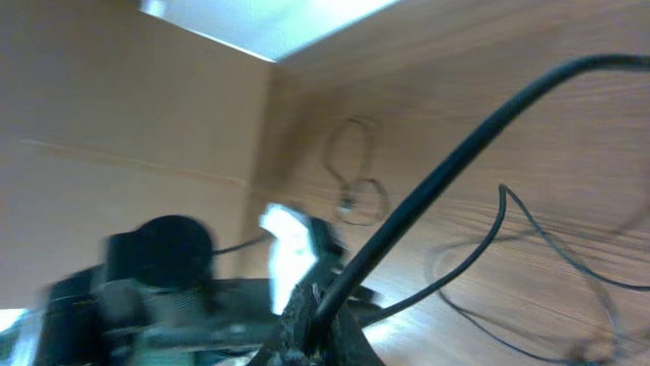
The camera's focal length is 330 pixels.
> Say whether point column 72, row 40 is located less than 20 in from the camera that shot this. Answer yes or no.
No
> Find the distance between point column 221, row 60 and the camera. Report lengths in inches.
About 40.6 in
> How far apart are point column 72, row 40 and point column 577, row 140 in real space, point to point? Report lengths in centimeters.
About 107.6 cm
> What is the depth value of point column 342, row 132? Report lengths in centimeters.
About 73.4 cm
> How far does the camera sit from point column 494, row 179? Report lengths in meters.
About 0.441 m
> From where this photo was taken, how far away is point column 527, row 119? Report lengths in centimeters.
About 41.8 cm
